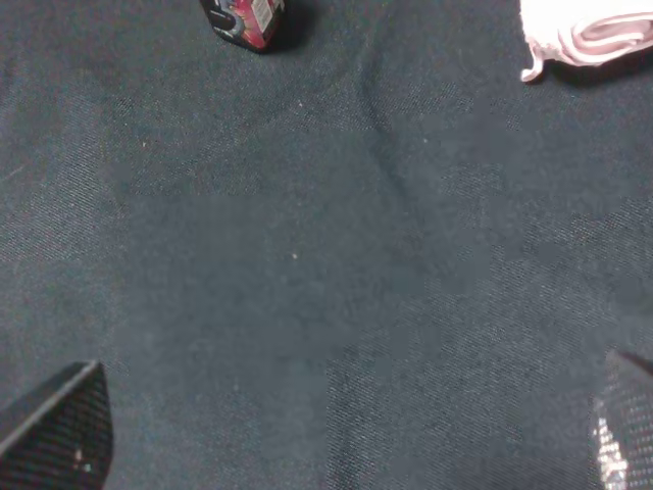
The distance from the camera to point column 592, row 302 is fifteen inches.
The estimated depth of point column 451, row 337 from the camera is fifteen inches.
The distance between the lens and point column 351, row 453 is fourteen inches.
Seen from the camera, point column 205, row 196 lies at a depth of sixteen inches.
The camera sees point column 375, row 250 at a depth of fifteen inches.
